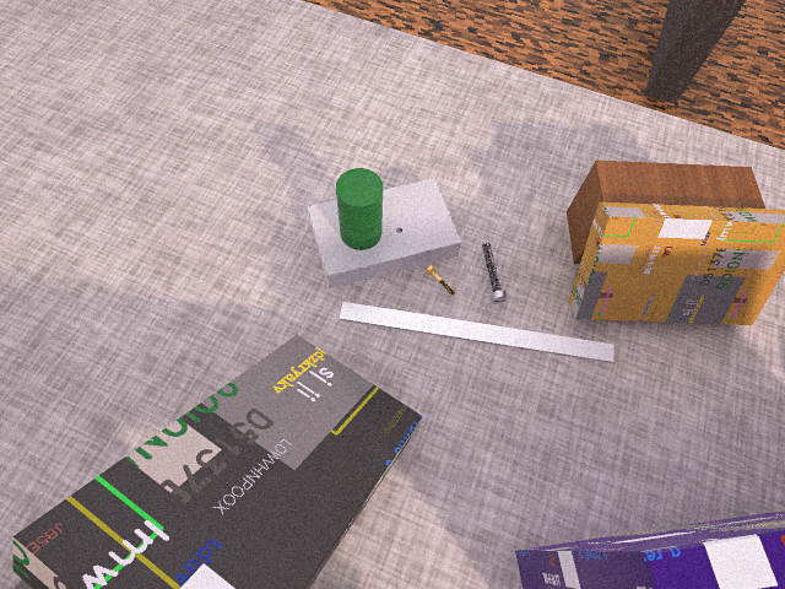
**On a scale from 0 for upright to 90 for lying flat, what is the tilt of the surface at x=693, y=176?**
90 degrees

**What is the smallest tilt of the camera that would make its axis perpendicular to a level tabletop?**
26 degrees

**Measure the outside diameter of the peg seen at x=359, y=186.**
3 centimeters

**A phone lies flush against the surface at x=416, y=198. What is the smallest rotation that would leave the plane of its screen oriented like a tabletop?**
0 degrees

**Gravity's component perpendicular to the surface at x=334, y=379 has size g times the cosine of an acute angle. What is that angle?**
36 degrees

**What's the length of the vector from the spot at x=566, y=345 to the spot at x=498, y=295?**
5 centimeters

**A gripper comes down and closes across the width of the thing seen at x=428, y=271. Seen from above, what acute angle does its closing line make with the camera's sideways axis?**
45 degrees

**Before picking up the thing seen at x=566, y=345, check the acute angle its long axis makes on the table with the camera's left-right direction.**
9 degrees

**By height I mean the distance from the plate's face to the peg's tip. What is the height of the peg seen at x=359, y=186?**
5 centimeters

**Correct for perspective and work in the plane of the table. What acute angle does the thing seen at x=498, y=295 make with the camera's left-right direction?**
83 degrees

